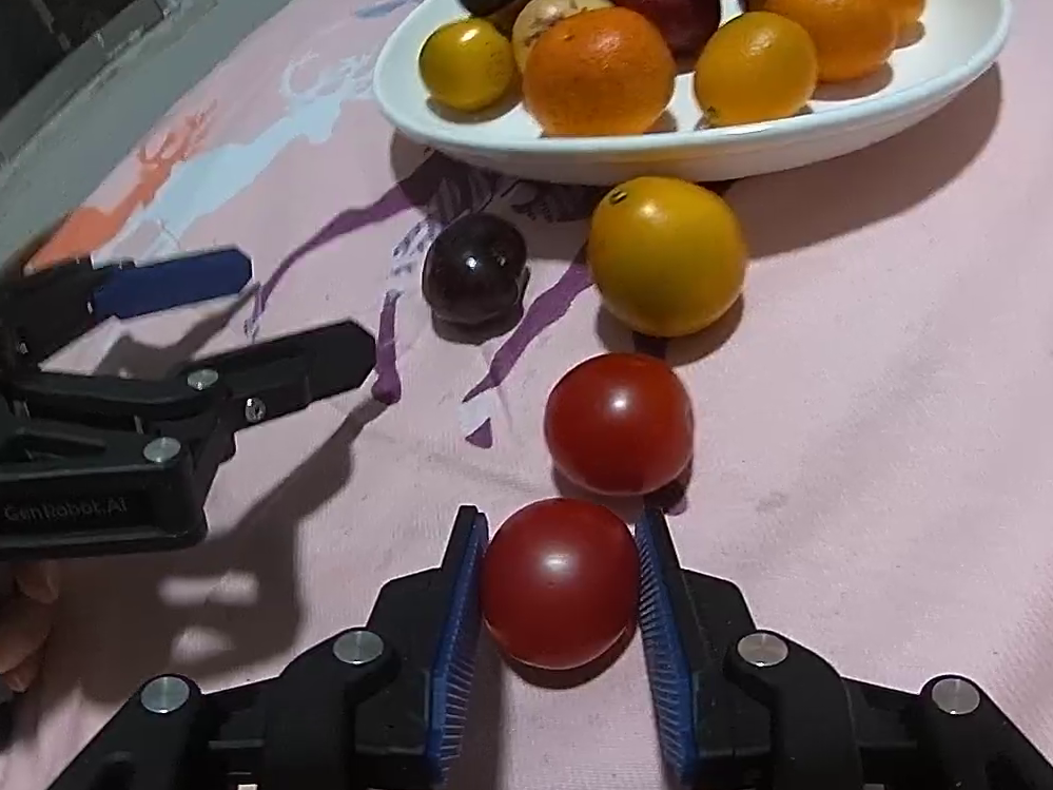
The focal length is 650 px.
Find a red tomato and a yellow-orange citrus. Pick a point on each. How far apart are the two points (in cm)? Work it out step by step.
Red tomato: at (620, 422), depth ≈ 12.2 cm
Yellow-orange citrus: at (667, 256), depth ≈ 13.9 cm
Difference across the image ≈ 3.6 cm
Depth difference = 13.9 - 12.2 = 1.7 cm
Total distance = √(difference across the image² + depth difference²) = √(3.6² + 1.7²) = 4.0 cm
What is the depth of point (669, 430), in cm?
12.1
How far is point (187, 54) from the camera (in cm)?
112.2
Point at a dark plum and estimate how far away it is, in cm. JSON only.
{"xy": [475, 272], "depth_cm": 17.0}
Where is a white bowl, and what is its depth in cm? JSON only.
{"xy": [971, 14], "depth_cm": 17.9}
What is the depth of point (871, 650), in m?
0.102
